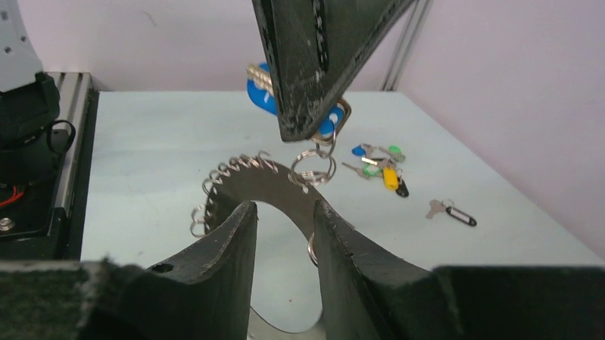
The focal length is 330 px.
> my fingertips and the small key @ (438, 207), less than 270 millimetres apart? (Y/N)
N
